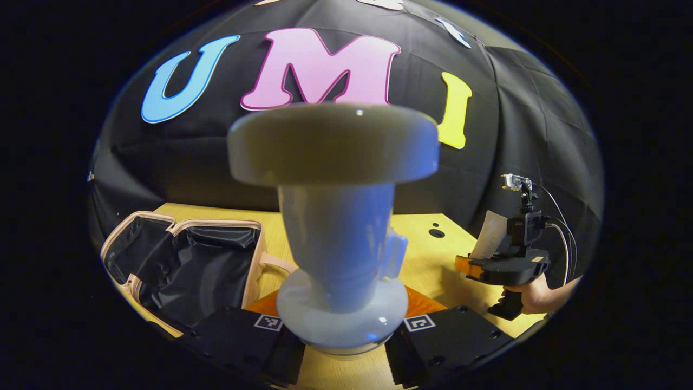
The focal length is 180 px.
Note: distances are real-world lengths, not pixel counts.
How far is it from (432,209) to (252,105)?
682 mm

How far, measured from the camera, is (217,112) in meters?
0.267

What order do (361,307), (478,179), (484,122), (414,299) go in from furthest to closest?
1. (478,179)
2. (484,122)
3. (414,299)
4. (361,307)

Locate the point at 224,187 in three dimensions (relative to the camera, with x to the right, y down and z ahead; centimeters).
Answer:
(-35.9, -3.6, 41.0)

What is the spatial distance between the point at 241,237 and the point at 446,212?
2.317 feet

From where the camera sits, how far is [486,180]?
23.65 inches

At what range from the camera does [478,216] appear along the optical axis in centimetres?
66.2

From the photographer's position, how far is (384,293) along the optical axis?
7.7 cm

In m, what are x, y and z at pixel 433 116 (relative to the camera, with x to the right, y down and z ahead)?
(0.242, -0.270, 0.417)

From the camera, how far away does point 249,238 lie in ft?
1.034

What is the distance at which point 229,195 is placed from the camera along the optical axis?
0.434 m

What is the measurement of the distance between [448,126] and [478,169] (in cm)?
26.9

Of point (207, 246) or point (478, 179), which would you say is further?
point (478, 179)

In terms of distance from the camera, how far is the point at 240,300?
0.191 m

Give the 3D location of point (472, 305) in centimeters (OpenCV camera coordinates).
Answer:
(24.2, 24.0, 21.2)

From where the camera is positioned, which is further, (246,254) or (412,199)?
(412,199)

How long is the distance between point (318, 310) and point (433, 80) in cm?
60.5

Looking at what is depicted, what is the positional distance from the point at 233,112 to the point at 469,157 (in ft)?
2.451

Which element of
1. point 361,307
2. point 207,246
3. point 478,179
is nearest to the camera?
point 361,307

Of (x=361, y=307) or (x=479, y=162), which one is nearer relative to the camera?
(x=361, y=307)

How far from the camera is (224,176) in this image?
0.384 meters

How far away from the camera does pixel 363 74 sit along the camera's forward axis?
31.1 centimetres

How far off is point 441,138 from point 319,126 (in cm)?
55.0
